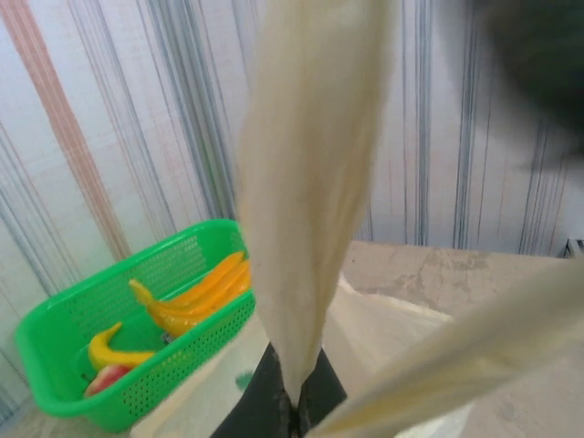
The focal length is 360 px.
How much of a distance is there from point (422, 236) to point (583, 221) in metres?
0.269

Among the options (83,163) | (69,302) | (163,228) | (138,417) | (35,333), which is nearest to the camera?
(138,417)

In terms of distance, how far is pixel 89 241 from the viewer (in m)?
0.609

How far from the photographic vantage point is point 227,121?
2.636 feet

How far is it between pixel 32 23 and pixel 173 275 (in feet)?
1.471

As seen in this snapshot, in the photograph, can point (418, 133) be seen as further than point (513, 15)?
Yes

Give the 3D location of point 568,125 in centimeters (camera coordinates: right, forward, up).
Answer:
(44.2, 55.4, 14.4)

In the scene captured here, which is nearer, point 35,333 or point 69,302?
point 35,333

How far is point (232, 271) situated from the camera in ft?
1.999

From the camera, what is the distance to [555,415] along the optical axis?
0.376 m

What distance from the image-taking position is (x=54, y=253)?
0.555 meters

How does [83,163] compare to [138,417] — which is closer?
[138,417]

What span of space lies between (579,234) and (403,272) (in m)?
0.318

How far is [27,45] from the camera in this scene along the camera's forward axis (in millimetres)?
505

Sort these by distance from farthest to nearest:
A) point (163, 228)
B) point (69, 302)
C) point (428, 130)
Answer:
1. point (163, 228)
2. point (428, 130)
3. point (69, 302)

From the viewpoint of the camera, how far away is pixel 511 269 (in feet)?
1.918

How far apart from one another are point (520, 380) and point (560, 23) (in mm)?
490

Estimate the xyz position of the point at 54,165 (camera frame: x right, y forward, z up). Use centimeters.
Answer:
(-36.5, 54.9, 8.0)

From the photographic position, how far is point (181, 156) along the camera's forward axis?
0.794 meters

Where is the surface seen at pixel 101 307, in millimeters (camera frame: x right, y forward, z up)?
(-310, 587, -150)

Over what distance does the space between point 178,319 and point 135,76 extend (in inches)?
18.31

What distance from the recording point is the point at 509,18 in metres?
0.524

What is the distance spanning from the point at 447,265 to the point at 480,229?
0.130 metres
